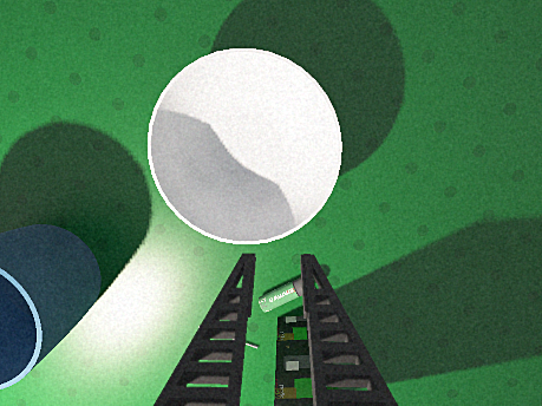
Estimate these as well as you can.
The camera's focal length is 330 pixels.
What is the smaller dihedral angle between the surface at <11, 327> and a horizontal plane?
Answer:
Roughly 86°.
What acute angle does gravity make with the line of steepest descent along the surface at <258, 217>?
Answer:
Roughly 39°.
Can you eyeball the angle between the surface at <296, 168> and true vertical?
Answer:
Roughly 56°.
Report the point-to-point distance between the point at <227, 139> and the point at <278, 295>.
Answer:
Roughly 18 cm.
